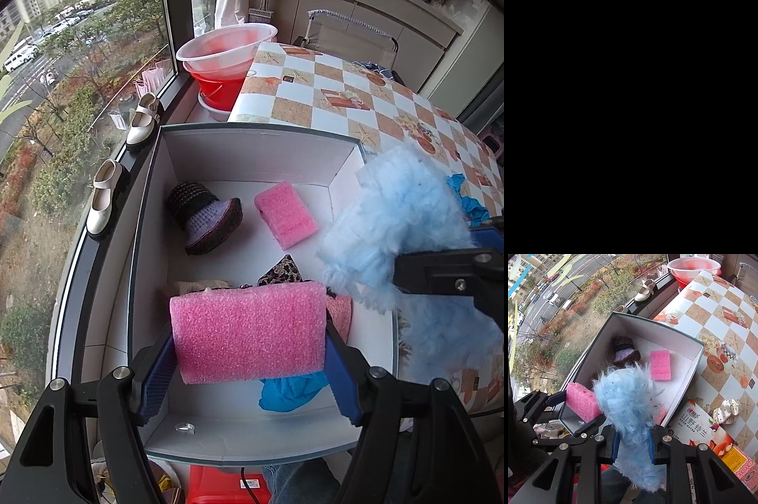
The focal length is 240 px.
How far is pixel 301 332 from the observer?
97 mm

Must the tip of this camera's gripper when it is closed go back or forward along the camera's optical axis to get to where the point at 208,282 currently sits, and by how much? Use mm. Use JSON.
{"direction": "forward", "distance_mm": 110}

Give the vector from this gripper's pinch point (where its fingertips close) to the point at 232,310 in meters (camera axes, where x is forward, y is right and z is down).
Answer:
(-0.032, -0.006, -0.017)

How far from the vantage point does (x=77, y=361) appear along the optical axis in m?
0.53

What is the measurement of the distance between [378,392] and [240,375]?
0.06m

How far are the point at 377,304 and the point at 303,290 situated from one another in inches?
1.42

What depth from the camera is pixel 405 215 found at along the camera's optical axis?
0.07m

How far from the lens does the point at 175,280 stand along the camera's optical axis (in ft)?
0.82

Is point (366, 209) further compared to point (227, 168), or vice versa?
point (227, 168)

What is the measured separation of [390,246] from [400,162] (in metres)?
0.03

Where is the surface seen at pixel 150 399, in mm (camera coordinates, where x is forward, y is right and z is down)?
(65, -35, 50)

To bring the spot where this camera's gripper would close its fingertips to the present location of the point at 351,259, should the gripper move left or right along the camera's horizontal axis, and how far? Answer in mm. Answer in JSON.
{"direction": "right", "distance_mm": 41}

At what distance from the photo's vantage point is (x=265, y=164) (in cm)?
26.3

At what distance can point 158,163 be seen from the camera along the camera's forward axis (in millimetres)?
195

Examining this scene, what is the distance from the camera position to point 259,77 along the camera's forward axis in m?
0.37

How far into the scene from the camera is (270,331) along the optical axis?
9.6 cm

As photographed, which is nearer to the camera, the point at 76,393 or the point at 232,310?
the point at 76,393

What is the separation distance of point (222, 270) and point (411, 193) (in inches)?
8.33

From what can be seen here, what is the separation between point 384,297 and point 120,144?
37.32 inches

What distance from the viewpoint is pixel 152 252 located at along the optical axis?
193 millimetres

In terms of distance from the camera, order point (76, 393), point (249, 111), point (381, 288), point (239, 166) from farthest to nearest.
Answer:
point (249, 111)
point (239, 166)
point (381, 288)
point (76, 393)

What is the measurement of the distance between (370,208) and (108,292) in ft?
2.70

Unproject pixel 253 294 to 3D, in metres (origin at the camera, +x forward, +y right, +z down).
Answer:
(0.099, 0.001, 0.018)

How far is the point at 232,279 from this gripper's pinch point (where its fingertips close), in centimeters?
12.9

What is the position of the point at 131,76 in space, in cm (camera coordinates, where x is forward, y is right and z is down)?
(105.2, -75.2, -111.9)

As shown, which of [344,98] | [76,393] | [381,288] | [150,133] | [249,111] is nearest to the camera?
[76,393]
